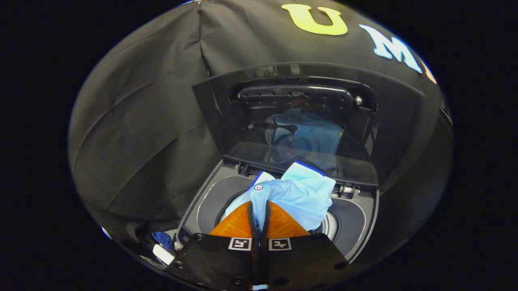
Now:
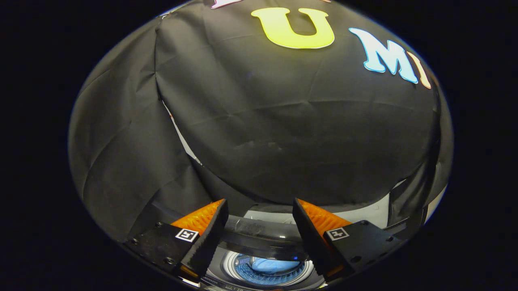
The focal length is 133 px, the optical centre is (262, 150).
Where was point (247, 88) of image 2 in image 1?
[278, 57]
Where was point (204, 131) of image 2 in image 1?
hidden
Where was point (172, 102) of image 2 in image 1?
[211, 61]
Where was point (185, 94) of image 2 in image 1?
[225, 56]
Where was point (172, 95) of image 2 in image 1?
[213, 56]
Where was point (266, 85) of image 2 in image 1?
[294, 55]
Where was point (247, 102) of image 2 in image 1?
[277, 67]
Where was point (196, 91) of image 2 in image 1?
[235, 55]
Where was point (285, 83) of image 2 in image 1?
[310, 56]
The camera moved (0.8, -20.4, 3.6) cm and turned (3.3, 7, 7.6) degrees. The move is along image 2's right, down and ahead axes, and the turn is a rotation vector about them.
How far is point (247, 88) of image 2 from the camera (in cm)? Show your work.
Match in image 1: (278, 57)
Lens distortion: too large to triangulate
Depth by eye ≈ 46.7 cm
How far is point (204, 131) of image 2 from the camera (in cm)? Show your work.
Match in image 1: hidden, so can't triangulate
Depth by eye ≈ 55.2 cm
